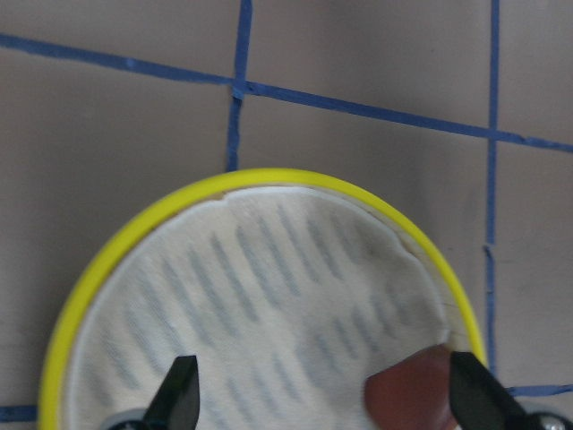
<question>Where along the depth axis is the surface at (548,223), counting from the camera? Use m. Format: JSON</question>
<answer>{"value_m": 0.405}</answer>
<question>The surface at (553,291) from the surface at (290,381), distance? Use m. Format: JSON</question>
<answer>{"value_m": 0.296}</answer>
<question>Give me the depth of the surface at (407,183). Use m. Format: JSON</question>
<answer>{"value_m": 0.362}</answer>
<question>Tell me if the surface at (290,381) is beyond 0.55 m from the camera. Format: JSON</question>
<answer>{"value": false}</answer>
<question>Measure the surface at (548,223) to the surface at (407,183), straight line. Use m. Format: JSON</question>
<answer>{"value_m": 0.160}</answer>
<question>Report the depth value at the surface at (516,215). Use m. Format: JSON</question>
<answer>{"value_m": 0.394}</answer>
